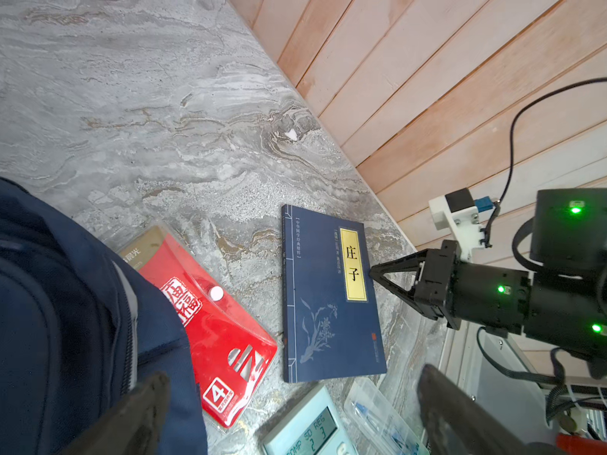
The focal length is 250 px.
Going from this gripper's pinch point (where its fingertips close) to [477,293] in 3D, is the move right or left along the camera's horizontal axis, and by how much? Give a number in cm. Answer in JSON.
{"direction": "right", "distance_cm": 17.2}

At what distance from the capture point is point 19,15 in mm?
230

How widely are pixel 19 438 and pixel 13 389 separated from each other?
0.072 feet

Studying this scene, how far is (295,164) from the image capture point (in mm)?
365

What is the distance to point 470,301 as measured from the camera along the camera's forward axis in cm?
25.5

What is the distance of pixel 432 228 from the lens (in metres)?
0.510

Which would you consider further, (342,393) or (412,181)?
(412,181)

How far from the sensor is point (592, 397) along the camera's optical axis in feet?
1.592

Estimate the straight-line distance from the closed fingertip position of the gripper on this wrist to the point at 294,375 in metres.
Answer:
0.185

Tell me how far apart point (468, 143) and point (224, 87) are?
1.219ft

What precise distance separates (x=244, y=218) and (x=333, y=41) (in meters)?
0.332

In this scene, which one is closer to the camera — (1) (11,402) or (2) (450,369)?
(1) (11,402)

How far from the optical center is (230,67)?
0.359 meters

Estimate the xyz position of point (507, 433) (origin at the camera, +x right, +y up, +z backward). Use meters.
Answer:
(0.050, -0.047, -0.064)

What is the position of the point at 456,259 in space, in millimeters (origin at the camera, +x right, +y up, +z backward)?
(155, -31, -267)

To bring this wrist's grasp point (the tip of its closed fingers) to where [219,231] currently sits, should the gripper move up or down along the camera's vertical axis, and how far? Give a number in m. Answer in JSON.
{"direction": "up", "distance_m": 0.049}

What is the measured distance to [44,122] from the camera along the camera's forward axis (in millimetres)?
213

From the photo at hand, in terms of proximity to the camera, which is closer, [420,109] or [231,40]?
[231,40]

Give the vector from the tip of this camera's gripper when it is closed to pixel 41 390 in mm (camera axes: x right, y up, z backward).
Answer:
(-133, -27, -33)

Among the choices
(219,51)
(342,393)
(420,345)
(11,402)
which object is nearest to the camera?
(11,402)

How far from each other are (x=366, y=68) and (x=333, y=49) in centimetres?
6.6

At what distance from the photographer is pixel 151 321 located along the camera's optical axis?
0.579 ft

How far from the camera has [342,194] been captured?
400mm

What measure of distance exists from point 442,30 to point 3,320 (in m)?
0.510

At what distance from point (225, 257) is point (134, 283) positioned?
0.316 feet

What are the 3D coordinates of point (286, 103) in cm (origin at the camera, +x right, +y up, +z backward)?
(-2.8, 17.9, -39.9)

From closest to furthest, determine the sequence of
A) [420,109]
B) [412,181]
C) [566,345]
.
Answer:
1. [566,345]
2. [420,109]
3. [412,181]
